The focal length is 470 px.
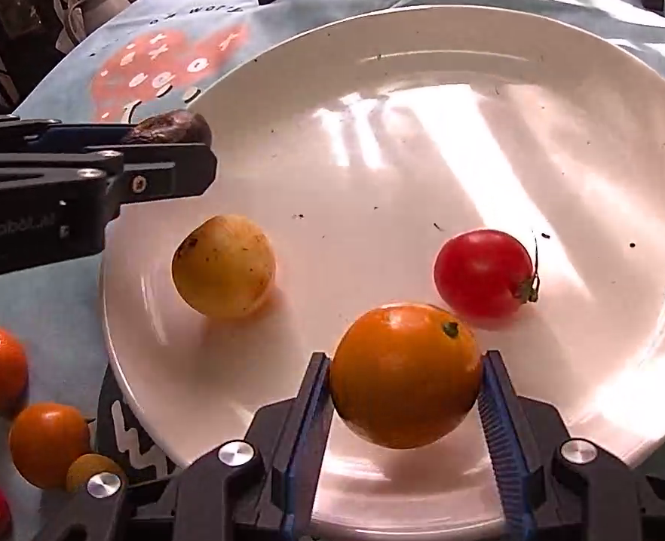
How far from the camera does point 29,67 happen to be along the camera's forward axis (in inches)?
54.26

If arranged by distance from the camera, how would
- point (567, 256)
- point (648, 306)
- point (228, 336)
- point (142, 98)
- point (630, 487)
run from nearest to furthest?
point (630, 487) → point (648, 306) → point (567, 256) → point (228, 336) → point (142, 98)

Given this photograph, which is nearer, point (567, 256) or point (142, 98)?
point (567, 256)

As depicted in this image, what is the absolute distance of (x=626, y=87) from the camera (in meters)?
0.17

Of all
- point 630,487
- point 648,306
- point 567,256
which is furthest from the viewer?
point 567,256

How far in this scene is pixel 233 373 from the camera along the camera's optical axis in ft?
0.54

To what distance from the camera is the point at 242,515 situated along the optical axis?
0.233 ft

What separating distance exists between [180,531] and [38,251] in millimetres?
64

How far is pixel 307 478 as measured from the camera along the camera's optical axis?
0.09m

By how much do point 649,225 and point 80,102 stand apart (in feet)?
1.36

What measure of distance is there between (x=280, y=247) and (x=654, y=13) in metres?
0.32

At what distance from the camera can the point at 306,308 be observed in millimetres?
174

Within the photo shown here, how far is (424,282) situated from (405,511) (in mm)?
84

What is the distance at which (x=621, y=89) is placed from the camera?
174mm

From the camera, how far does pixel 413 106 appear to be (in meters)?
0.22

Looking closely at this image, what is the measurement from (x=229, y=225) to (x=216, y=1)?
0.37 m

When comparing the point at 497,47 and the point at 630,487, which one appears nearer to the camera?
the point at 630,487

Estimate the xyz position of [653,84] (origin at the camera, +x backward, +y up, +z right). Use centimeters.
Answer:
(-15.8, 8.3, 14.0)

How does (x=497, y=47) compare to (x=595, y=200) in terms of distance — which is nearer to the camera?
(x=595, y=200)

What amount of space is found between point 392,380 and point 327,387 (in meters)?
0.02

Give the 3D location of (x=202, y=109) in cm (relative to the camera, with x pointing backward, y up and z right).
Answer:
(-23.0, 8.3, -7.1)

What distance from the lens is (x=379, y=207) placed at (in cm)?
19.2

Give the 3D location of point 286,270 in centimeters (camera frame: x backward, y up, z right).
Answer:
(-18.7, 0.0, -1.9)
